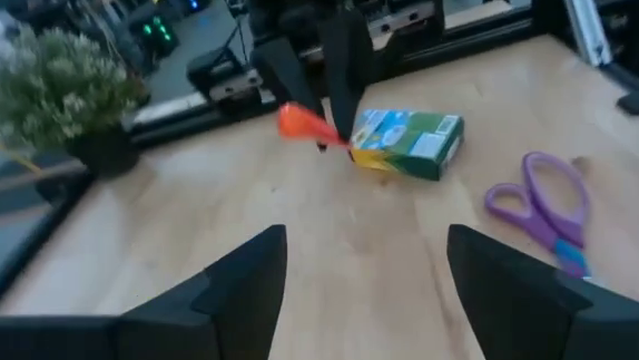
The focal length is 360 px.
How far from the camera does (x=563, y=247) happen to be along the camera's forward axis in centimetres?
24.4

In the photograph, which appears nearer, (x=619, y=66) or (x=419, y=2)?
(x=419, y=2)

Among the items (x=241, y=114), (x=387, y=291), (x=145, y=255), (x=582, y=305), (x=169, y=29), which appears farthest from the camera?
(x=169, y=29)

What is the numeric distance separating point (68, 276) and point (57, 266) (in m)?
0.038

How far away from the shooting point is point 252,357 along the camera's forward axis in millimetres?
78

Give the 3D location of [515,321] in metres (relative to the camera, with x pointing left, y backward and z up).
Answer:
(-0.041, -0.072, -0.029)

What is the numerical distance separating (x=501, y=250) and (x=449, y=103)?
0.387m

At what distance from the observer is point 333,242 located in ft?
1.091

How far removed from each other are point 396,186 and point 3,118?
48.6 cm

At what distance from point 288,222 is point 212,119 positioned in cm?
29.7

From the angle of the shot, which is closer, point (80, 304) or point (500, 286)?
point (500, 286)

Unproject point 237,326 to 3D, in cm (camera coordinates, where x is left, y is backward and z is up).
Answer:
(1.6, -7.0, -2.8)

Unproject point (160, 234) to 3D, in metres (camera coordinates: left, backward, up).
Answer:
(0.186, -0.432, -0.064)

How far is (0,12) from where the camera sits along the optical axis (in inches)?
131.54

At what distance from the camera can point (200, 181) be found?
0.492 m

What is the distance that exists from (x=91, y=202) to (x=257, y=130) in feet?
0.885

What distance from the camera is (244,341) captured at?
74mm

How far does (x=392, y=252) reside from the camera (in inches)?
11.86

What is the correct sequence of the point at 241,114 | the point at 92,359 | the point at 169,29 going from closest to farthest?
the point at 92,359 < the point at 241,114 < the point at 169,29

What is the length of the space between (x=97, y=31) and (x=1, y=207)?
206.4 cm

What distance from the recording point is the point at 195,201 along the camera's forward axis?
461 millimetres

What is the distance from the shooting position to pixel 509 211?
28.1 centimetres

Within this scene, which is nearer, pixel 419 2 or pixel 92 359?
pixel 92 359
